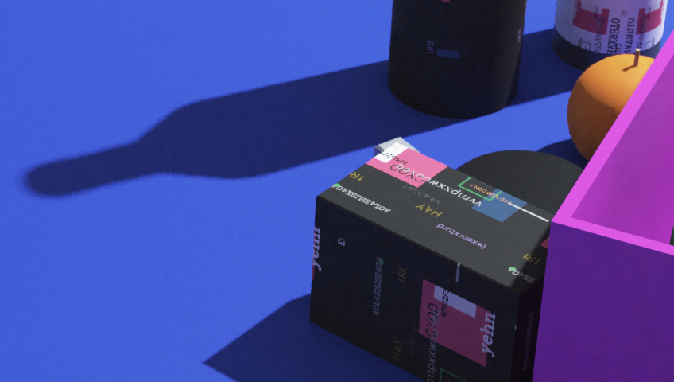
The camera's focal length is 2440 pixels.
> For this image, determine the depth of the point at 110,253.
around 126.2 centimetres
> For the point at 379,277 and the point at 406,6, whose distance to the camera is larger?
the point at 406,6
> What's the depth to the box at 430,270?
around 115.0 centimetres
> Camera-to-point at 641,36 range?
around 142.2 centimetres
